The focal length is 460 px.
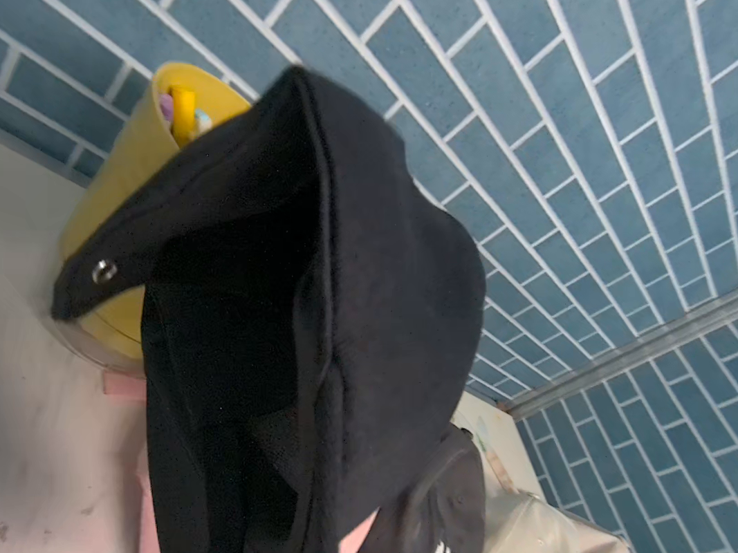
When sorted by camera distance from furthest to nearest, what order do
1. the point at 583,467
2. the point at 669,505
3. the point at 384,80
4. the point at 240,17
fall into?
the point at 583,467, the point at 669,505, the point at 384,80, the point at 240,17

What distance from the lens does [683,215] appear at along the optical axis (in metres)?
0.671

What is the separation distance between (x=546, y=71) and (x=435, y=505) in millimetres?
364

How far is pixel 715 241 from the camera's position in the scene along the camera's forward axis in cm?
73.4

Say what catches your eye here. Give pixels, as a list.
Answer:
- cap (305, 330)
- small metal ring (103, 273)

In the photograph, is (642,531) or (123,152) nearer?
(123,152)

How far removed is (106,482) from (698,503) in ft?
2.953

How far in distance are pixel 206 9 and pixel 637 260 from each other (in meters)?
0.647

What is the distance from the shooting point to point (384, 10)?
36.9 cm

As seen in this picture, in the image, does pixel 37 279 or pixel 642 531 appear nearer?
pixel 37 279

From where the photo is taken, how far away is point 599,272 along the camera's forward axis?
2.370 feet

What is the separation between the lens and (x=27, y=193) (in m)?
0.328

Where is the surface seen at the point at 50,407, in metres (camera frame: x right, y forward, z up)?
(-0.189, 0.249, -0.072)

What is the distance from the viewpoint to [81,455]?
247mm

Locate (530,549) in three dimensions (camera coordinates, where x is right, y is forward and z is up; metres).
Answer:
(0.174, 0.494, -0.279)

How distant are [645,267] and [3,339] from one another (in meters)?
0.793

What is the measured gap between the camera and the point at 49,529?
0.701 ft

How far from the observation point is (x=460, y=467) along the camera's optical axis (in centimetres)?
41.1
